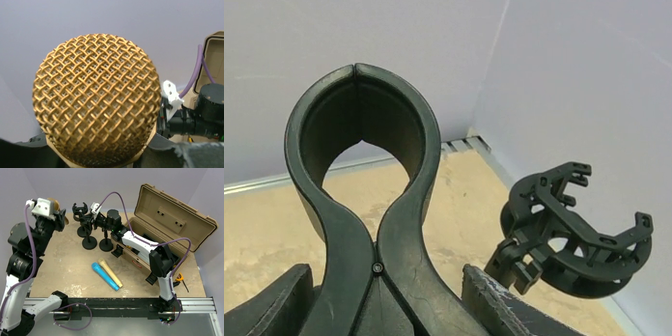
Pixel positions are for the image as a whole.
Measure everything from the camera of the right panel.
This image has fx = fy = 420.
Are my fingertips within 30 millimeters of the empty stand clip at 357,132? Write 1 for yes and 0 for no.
0
